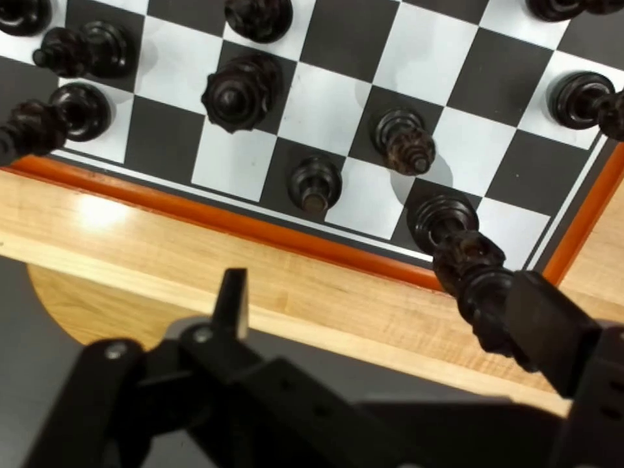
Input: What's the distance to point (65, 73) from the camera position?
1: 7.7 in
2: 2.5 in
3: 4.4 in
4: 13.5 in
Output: 1
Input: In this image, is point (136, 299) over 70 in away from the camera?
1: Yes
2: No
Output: 2
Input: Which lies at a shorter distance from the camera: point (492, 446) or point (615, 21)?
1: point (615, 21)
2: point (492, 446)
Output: 2
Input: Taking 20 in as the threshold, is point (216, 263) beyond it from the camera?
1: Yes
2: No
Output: 2
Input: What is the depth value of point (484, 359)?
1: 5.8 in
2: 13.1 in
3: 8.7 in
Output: 2
